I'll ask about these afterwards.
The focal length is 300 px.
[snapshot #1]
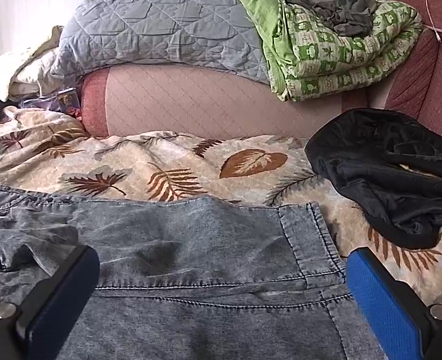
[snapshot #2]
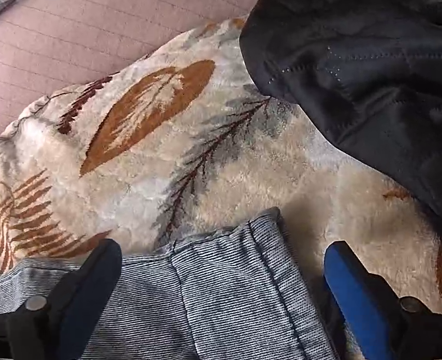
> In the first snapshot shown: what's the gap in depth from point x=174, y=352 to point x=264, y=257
134 mm
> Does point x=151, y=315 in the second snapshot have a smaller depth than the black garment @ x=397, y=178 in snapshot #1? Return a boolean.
True
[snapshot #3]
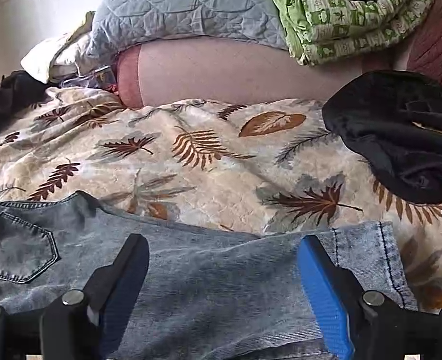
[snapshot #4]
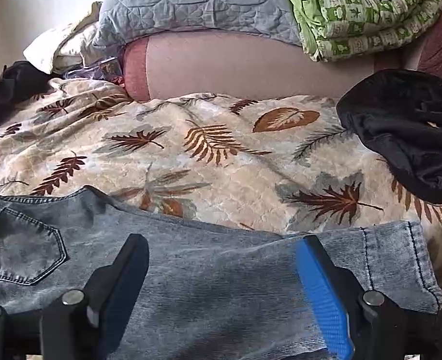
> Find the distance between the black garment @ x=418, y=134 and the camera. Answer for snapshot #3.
449 mm
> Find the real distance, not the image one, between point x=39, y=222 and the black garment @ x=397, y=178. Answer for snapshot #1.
602 mm
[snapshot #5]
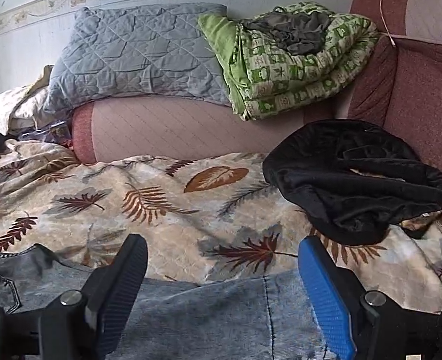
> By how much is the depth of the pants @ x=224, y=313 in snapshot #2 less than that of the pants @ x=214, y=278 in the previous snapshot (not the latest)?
134 mm
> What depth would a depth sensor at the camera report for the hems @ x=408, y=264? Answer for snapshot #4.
239 mm
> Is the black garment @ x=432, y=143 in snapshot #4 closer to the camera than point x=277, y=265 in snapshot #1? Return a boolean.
False
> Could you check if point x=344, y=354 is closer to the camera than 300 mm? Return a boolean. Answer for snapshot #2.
True
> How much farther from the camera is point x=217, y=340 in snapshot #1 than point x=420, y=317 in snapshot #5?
201 mm
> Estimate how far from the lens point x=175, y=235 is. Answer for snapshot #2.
192 mm
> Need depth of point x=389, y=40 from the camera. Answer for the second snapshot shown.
152 mm
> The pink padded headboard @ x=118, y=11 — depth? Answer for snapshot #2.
352 mm
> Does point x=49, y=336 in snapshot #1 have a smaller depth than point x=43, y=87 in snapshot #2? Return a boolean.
True
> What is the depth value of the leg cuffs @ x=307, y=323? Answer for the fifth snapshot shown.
278 mm
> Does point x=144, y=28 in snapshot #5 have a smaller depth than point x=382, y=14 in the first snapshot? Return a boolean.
False
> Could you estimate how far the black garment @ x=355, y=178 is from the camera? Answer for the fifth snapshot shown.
540 mm
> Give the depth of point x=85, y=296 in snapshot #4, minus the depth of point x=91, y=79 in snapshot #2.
-331 mm
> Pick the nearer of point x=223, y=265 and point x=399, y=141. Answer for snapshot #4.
Point x=223, y=265
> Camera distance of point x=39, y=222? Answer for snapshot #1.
384 mm
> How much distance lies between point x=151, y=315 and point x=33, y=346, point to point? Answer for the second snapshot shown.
107 mm
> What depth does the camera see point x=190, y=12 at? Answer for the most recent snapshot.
856 mm
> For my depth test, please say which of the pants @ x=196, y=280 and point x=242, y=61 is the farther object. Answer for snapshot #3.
Point x=242, y=61
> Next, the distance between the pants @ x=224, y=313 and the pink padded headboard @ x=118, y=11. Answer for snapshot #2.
397 mm
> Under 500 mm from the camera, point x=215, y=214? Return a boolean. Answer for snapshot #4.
True
